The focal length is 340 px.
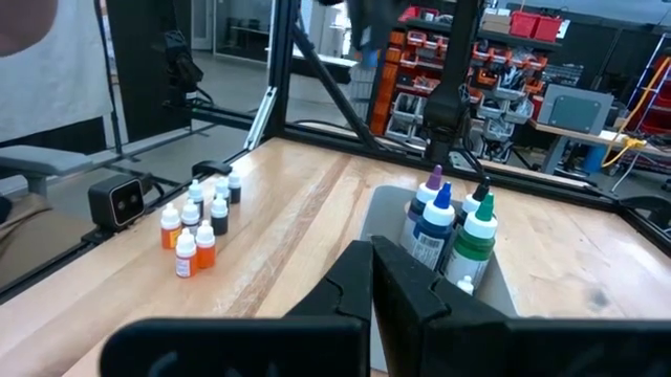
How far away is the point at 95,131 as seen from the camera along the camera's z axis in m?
2.18

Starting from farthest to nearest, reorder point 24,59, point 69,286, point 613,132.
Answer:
point 613,132, point 24,59, point 69,286

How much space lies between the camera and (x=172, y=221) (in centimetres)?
34.7

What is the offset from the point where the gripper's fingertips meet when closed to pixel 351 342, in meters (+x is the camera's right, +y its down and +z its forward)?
(-0.009, -0.003, -0.074)

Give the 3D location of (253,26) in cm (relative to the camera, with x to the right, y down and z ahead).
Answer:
(-116.1, -225.8, 466.2)

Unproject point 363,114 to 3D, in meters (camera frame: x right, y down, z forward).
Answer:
(0.207, -0.600, 2.702)

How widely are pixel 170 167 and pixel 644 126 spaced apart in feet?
13.95

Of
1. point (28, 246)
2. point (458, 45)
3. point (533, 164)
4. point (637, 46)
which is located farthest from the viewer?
point (637, 46)

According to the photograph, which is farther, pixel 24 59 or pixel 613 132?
pixel 613 132

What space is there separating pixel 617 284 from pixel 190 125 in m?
3.39

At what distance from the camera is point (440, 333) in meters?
0.05

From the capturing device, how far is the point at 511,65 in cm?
198.0

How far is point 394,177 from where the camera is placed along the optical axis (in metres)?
0.65

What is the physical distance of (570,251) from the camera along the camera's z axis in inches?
19.40

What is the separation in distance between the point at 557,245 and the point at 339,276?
1.778 feet

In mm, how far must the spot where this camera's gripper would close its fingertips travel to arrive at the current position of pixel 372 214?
285

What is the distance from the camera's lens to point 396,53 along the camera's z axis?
2360 millimetres

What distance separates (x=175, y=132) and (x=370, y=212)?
10.078 ft

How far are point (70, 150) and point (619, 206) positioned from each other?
254.6 cm

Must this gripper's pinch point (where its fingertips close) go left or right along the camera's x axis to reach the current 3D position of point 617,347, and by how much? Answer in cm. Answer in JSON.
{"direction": "right", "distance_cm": 1.9}

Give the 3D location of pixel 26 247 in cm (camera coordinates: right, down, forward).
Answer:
(-40.4, 7.5, 43.7)

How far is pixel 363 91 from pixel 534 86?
1.19 m

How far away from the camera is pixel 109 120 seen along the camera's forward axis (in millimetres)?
2282

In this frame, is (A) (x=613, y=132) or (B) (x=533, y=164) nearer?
(A) (x=613, y=132)

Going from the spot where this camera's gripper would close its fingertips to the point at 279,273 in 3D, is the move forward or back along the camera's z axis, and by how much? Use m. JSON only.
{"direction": "forward", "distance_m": 0.240}

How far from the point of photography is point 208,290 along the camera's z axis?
31.3 cm

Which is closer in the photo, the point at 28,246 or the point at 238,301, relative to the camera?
the point at 238,301
